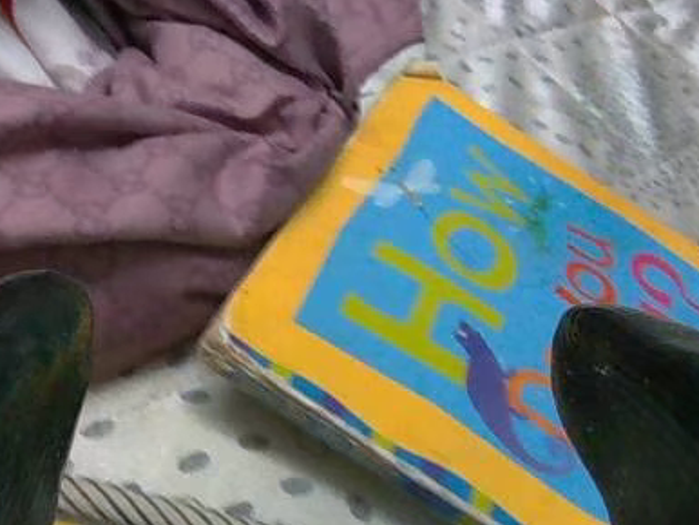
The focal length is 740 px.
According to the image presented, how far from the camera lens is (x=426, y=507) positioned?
0.659ft

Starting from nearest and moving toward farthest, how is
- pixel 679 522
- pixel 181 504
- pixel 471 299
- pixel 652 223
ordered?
pixel 679 522
pixel 181 504
pixel 471 299
pixel 652 223

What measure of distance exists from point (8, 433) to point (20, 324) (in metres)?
0.015

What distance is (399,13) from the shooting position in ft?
1.088

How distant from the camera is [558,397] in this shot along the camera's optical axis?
0.105 meters

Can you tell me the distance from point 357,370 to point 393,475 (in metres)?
0.029

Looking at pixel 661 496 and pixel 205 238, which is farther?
pixel 205 238

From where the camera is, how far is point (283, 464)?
198mm

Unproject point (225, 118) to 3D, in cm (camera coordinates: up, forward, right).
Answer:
(4.5, 22.4, -3.9)

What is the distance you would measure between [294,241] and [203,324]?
0.036 m

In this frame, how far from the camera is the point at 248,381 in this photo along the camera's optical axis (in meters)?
0.192

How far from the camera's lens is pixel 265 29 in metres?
0.238

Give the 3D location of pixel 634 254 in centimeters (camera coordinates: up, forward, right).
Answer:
(0.3, 29.1, 10.9)

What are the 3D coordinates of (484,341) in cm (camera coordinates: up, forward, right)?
(-2.4, 22.3, 4.0)

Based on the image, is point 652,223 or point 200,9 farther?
point 652,223

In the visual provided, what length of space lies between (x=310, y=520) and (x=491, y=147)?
0.167 metres

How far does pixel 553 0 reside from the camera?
440 millimetres

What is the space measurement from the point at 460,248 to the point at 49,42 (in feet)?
0.490

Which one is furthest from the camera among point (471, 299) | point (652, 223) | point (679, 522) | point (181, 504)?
point (652, 223)

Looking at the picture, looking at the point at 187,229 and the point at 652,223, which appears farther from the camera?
the point at 652,223

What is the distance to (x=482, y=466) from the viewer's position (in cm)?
19.6

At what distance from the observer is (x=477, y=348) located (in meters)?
0.220

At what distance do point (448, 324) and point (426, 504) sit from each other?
0.177ft
